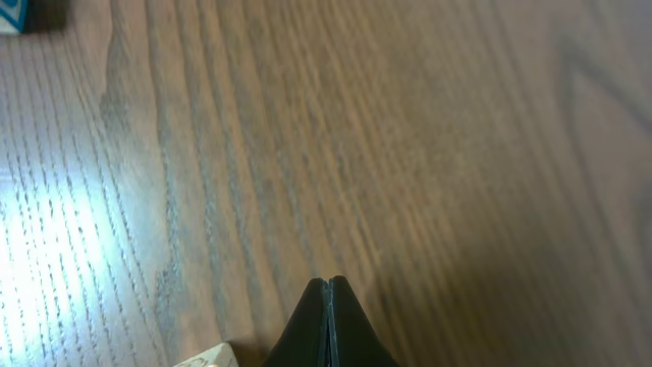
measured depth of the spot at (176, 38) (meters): 0.155
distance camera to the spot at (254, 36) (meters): 0.162
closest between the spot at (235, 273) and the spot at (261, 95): spot at (235, 273)
